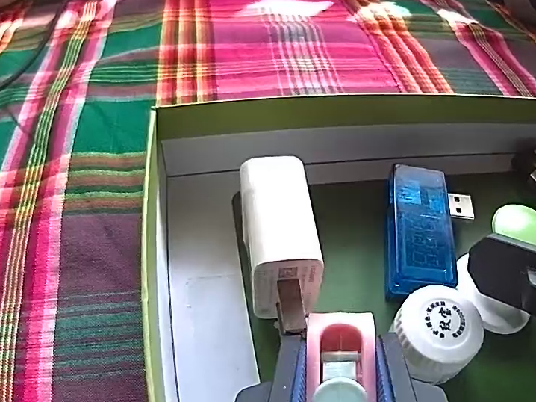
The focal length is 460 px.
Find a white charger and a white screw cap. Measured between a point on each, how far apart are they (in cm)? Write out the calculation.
White charger: at (279, 237), depth ≈ 12.4 cm
White screw cap: at (438, 331), depth ≈ 12.9 cm
Difference across the image ≈ 5.3 cm
Depth difference = 12.9 - 12.4 = 0.5 cm
Total distance = √(difference across the image² + depth difference²) = √(5.3² + 0.5²) = 5.3 cm
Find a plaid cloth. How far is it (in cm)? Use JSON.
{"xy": [39, 282], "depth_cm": 13.8}
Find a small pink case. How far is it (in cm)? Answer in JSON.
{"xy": [341, 398], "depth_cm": 10.9}
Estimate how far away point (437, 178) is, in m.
0.172
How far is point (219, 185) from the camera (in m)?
0.174
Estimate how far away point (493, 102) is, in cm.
18.6
